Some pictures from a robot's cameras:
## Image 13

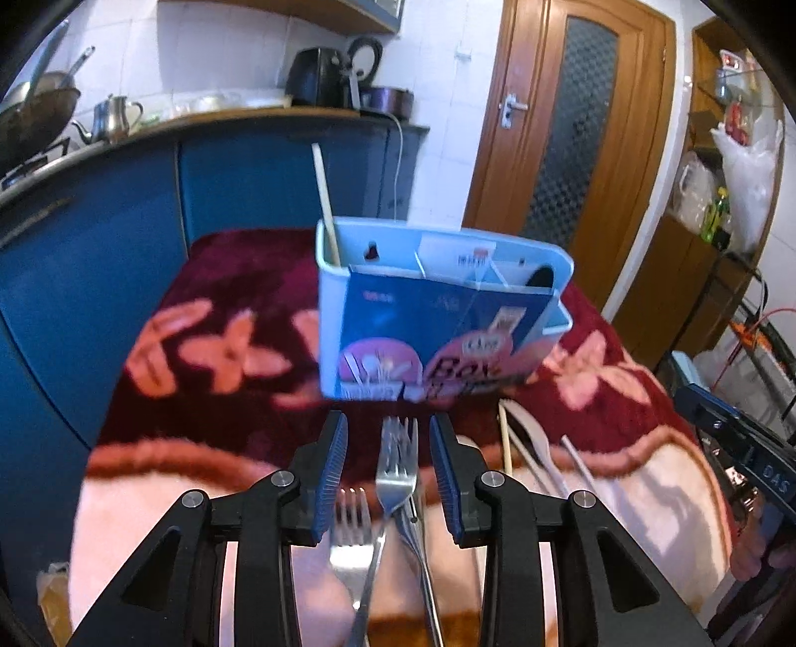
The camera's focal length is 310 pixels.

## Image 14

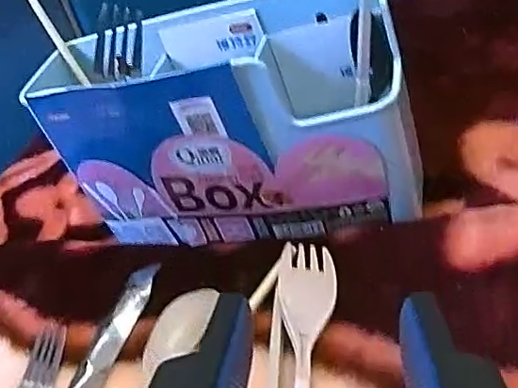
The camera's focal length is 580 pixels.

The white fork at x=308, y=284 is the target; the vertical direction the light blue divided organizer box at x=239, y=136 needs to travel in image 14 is down.
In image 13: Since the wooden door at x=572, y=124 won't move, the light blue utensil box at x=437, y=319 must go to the right in the image to meet it.
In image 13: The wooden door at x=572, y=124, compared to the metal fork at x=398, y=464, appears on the right side in the image.
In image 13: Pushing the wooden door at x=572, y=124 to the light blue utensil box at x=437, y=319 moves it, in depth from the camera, closer
